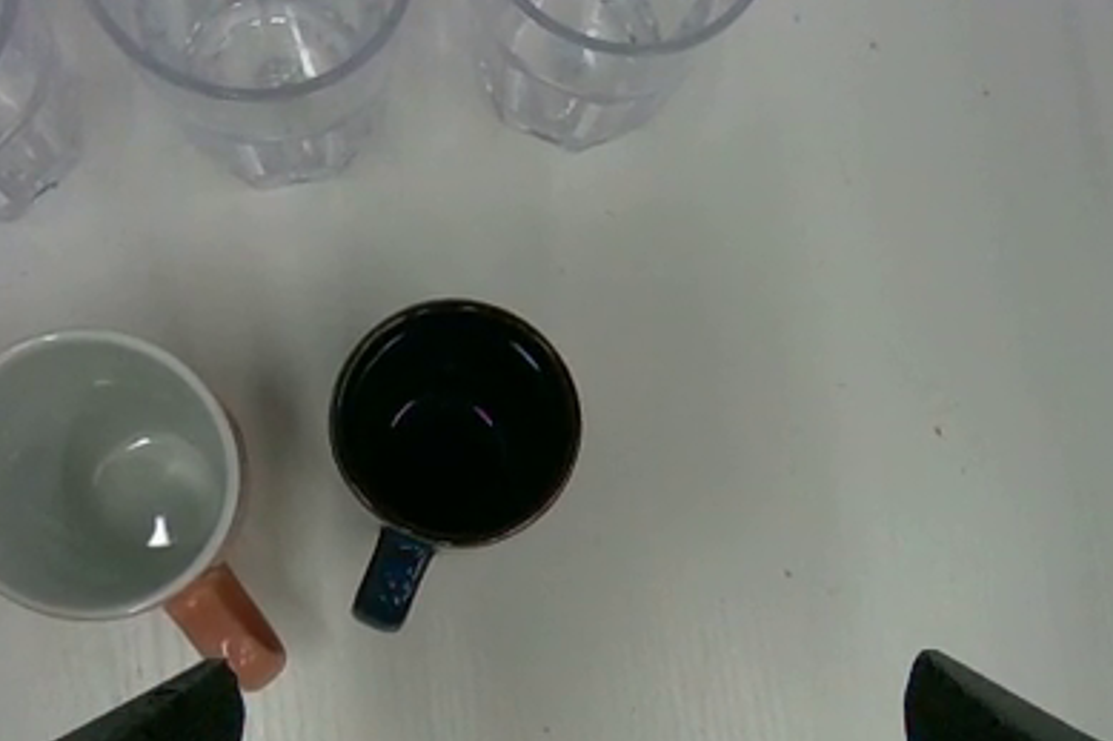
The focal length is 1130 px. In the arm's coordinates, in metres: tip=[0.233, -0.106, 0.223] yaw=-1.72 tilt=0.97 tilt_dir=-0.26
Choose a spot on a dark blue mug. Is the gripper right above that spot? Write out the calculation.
Dark blue mug: pixel (456, 404)
Going straight down, the gripper lands at: (459, 652)
Offset right in the picture ~ -0.003 m
Offset up in the picture ~ 0.075 m
Picture right, in the arm's axes = (cos(yaw), sin(yaw)) = (cos(-1.72), sin(-1.72)) = (-0.149, -0.989)
Picture up, in the arm's axes = (-sin(yaw), cos(yaw)) = (0.989, -0.149)
Move = offset right * picture right + offset up * picture up = -0.003 * (-0.149, -0.989) + 0.075 * (0.989, -0.149) = (0.075, -0.008) m
Goal = tip + move = (0.233, -0.106) + (0.075, -0.008) = (0.308, -0.114) m
Distance to move = sqrt(0.075**2 + (-0.008)**2) = 0.075 m
Lined up (within 0.02 m)? 0.075 >= 0.02, so no
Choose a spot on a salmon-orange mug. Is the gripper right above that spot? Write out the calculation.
Salmon-orange mug: pixel (87, 450)
Going straight down, the gripper lands at: (459, 652)
Offset right in the picture ~ -0.110 m
Offset up in the picture ~ 0.059 m
Picture right, in the arm's axes = (cos(yaw), sin(yaw)) = (cos(-1.72), sin(-1.72)) = (-0.149, -0.989)
Picture up, in the arm's axes = (-sin(yaw), cos(yaw)) = (0.989, -0.149)
Move = offset right * picture right + offset up * picture up = -0.110 * (-0.149, -0.989) + 0.059 * (0.989, -0.149) = (0.075, 0.100) m
Goal = tip + move = (0.233, -0.106) + (0.075, 0.100) = (0.308, -0.006) m
Distance to move = sqrt(0.075**2 + 0.100**2) = 0.125 m
Lined up (within 0.02 m)? 0.125 >= 0.02, so no
